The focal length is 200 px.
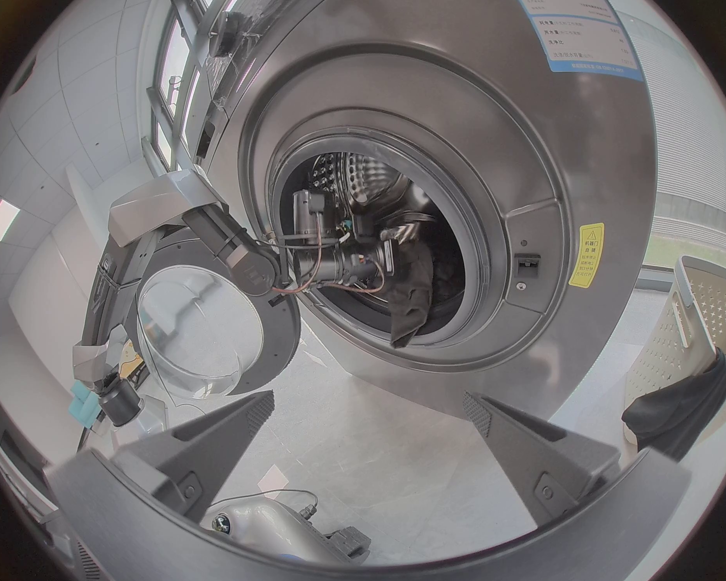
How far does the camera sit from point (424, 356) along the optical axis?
1.084ft

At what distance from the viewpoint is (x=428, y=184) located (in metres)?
0.140

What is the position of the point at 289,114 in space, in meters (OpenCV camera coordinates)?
(-0.075, -0.180, 0.159)

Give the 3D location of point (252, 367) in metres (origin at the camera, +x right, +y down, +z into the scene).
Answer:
(-0.264, 0.184, 0.430)

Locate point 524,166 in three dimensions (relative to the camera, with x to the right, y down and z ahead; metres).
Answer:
(0.103, -0.080, 0.095)

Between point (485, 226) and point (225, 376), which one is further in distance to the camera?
point (225, 376)

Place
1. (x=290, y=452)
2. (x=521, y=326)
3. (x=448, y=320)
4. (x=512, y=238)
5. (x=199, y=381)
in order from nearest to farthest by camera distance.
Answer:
(x=512, y=238), (x=521, y=326), (x=448, y=320), (x=199, y=381), (x=290, y=452)

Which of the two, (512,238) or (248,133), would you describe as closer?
(512,238)

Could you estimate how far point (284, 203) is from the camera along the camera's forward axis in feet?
0.885

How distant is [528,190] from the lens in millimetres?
103

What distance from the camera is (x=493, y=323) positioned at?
0.199 meters

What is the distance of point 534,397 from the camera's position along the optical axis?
0.696ft

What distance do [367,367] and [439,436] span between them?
243 mm

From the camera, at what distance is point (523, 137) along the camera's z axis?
8.2cm

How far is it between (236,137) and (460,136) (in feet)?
0.893

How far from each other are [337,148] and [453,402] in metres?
0.470

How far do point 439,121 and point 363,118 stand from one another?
0.200 feet

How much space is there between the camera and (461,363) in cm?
27.7

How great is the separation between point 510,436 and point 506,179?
0.147 meters

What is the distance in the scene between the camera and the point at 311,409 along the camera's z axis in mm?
557

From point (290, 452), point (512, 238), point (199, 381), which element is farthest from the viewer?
point (290, 452)

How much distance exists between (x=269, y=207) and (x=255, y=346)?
11.81 inches

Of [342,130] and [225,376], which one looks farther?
[225,376]
